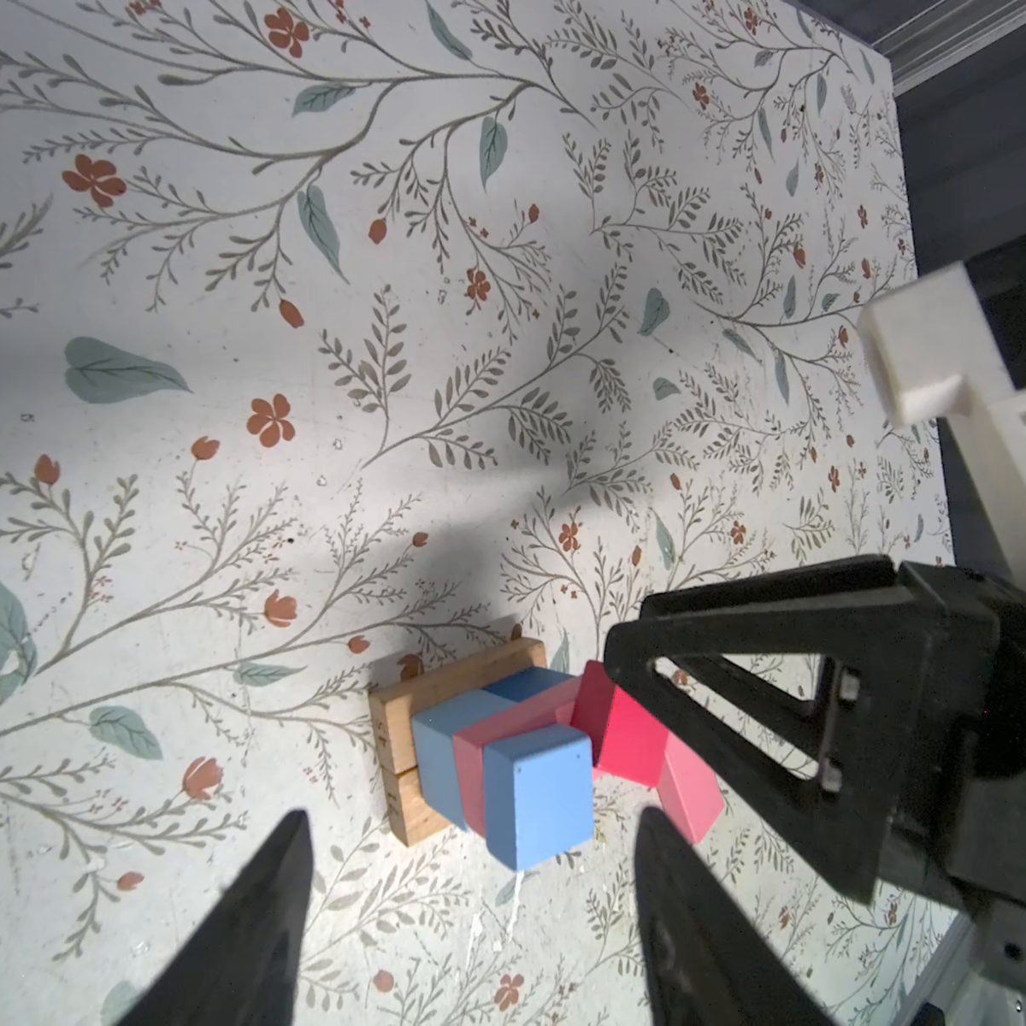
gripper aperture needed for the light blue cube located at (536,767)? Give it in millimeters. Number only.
33
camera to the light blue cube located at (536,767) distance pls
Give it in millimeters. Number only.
162
